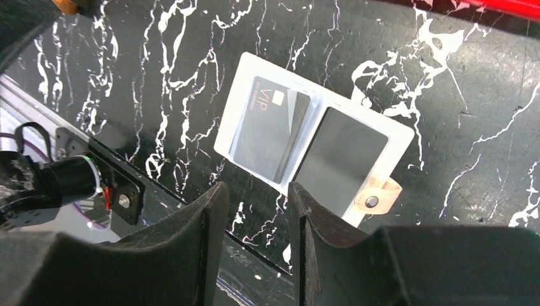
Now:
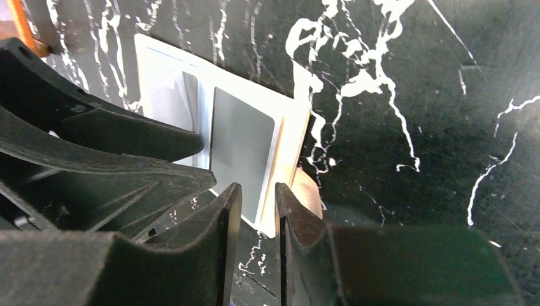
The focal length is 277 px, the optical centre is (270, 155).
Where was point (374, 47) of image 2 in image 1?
[413, 90]
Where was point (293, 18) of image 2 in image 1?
[363, 58]
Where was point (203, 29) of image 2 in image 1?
[283, 43]
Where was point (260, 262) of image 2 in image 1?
[268, 234]
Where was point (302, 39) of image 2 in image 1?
[365, 72]
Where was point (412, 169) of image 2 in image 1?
[418, 168]
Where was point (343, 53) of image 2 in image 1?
[392, 89]
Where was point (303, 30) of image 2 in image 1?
[367, 67]
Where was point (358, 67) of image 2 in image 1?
[400, 99]
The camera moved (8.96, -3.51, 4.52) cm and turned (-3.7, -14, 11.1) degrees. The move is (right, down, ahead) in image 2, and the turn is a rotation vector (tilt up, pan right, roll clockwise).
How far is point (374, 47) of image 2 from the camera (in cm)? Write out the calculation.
In image 1: (413, 90)
Lens distortion: small
With the camera's turn undone = (413, 90) rotated by (3.7, 14, -11.1) degrees = (496, 18)
Parallax in x = 496 - 374 = 122 px
Pixels from centre = 496 - 270 = 226 px
Depth = (focal length · move right - pixels from centre · move ahead) / parallax = (277 · 8.96 - 226 · 4.52) / 122 = (2481.92 - 1021.52) / 122 = 1460.4 / 122 = 12.0 cm
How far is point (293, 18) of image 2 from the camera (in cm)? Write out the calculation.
In image 1: (363, 58)
Lens distortion: small
With the camera's turn undone = (363, 58) rotated by (3.7, 14, -11.1) degrees = (424, -1)
Parallax in x = 424 - 293 = 131 px
Pixels from centre = 424 - 270 = 154 px
Depth = (focal length · move right - pixels from centre · move ahead) / parallax = (277 · 8.96 - 154 · 4.52) / 131 = (2481.92 - 696.08) / 131 = 1785.84 / 131 = 13.6 cm
